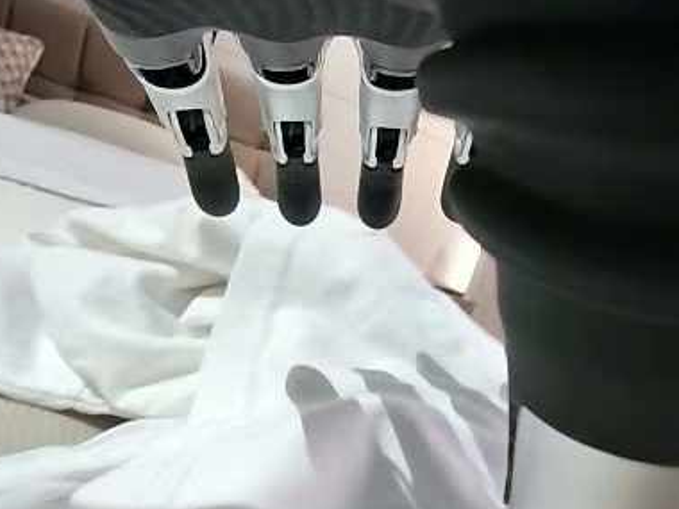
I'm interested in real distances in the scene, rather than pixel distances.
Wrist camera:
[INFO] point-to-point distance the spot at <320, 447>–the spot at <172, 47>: 9.5 centimetres
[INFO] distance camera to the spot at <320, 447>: 13.5 centimetres
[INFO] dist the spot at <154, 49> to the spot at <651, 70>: 9.4 centimetres
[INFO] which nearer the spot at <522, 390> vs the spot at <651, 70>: the spot at <651, 70>
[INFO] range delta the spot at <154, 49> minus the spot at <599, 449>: 5.2 centimetres
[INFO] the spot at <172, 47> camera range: 11.7 centimetres
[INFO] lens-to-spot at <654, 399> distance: 5.9 centimetres
